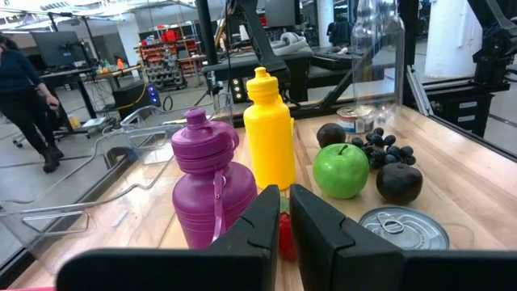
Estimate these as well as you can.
The gripper's remaining advance to be level with the yellow bottle located at (268,125) is 0.279 m.
Right now, the red strawberry located at (286,242) is 0.196 m from the gripper tips.
Looking down the gripper's axis, the fingertips are behind the green apple located at (342,166) by 0.233 m.
Along the tool axis, the purple bottle located at (214,192) sits beyond the tool tip by 0.076 m.
Compared with the fingertips, the green apple located at (342,166) sits off to the side by 0.101 m to the right.
For the fingers to line up with the purple bottle located at (214,192), the hand should shift 0.045 m to the left.
